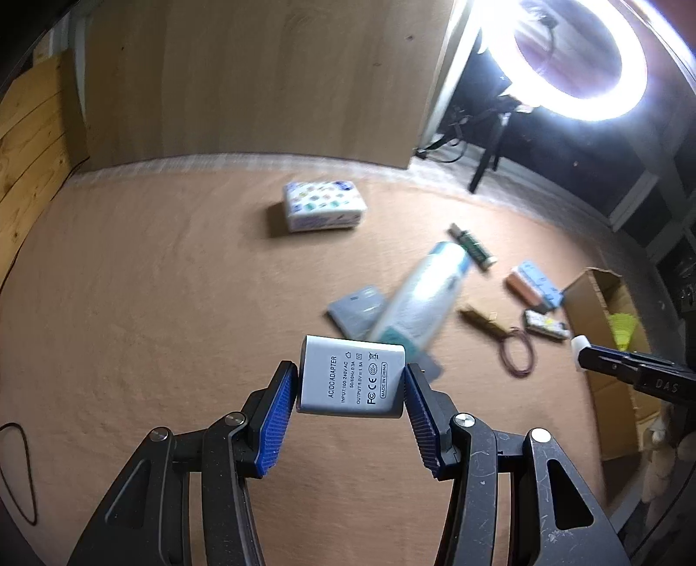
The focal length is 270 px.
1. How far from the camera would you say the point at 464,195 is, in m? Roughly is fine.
0.37 m
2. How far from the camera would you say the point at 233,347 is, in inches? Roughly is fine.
7 in
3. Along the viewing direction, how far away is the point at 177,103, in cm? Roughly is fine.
23 cm
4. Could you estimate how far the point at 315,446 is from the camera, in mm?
156 mm
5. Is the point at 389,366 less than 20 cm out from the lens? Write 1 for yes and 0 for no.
1
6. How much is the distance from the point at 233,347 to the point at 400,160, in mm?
335 mm
